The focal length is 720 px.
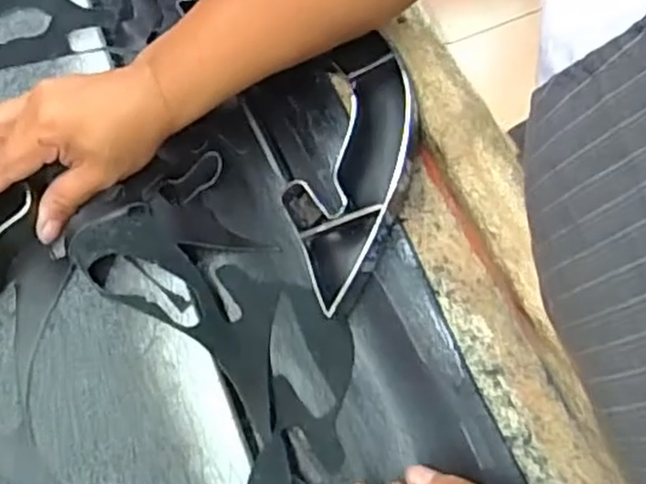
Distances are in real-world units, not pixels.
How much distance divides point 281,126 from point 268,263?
0.10 m

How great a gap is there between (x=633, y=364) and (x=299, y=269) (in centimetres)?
26.4

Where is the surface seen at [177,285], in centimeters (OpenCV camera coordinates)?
(-9.2, 2.7, 45.8)

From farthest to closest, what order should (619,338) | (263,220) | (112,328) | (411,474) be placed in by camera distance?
1. (263,220)
2. (112,328)
3. (411,474)
4. (619,338)

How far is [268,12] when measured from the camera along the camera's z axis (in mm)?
416

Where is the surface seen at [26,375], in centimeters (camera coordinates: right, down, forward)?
(-18.2, 8.2, 44.5)

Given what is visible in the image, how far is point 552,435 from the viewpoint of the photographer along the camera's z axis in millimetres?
442

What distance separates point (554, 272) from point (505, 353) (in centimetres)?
16.4

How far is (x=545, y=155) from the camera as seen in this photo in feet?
0.96

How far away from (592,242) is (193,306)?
25.9 centimetres

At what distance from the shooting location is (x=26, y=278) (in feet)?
1.50

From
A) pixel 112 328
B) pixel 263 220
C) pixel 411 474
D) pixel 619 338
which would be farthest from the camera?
pixel 263 220

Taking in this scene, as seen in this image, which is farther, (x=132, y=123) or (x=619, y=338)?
(x=132, y=123)

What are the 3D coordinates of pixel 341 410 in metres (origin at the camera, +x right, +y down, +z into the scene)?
(0.012, 0.106, 0.464)

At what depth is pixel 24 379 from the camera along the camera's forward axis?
0.44 metres

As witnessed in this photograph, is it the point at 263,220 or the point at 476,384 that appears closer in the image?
the point at 476,384

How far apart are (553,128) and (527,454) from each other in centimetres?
23.0

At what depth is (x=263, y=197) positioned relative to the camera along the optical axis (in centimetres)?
51.3

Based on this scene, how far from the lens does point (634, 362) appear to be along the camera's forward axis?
0.27 metres

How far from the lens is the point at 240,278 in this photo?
0.49m

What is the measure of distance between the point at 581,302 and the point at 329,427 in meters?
0.22

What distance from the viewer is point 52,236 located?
0.46 m

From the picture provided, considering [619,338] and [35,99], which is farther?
[35,99]
